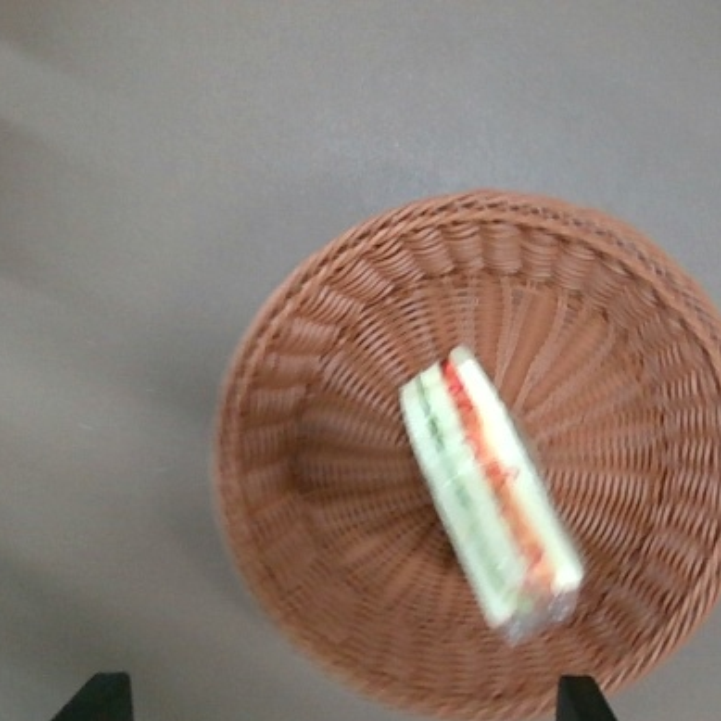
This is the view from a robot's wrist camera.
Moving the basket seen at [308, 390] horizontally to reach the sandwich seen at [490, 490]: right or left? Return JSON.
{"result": "right"}
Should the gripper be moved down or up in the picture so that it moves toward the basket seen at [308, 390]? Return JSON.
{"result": "up"}
